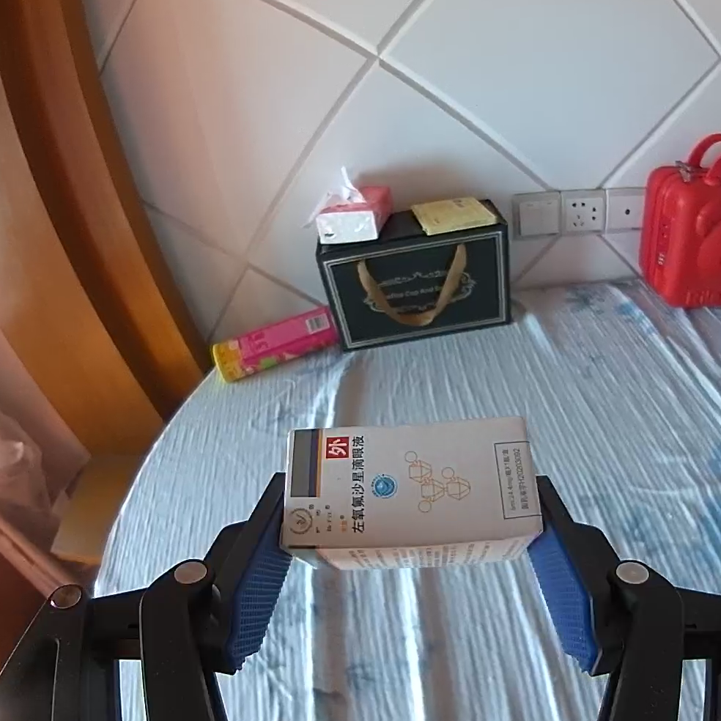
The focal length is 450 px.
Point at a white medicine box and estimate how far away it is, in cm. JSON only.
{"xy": [409, 489], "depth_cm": 10.0}
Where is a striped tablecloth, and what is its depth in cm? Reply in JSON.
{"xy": [605, 393], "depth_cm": 57.8}
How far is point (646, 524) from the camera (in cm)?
42.2
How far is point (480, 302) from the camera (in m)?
0.690
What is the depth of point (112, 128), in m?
0.520
